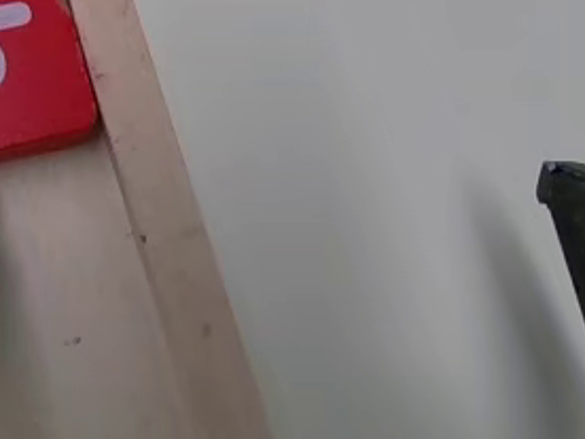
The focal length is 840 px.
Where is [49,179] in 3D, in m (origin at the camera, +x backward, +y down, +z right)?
(-0.113, -0.005, -0.033)

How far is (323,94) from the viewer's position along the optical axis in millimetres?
135

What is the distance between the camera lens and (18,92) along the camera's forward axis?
10.8cm

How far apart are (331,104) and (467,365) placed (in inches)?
1.77

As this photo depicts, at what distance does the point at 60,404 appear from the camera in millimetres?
110

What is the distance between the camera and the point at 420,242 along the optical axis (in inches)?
5.37

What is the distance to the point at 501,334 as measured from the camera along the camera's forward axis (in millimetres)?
138

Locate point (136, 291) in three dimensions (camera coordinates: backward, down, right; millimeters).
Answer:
(-115, 10, -21)

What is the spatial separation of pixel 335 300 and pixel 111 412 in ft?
0.12

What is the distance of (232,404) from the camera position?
0.384 ft

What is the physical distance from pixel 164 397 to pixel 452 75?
0.234 ft

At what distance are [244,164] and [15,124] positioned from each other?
3.6 centimetres

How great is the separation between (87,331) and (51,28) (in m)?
0.04

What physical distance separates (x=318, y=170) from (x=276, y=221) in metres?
0.01

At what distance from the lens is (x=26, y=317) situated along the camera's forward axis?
11.0cm

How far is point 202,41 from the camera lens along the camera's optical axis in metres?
0.13

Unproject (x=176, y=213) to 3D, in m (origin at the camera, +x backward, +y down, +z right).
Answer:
(-0.119, -0.001, -0.017)

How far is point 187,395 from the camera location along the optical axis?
0.12m
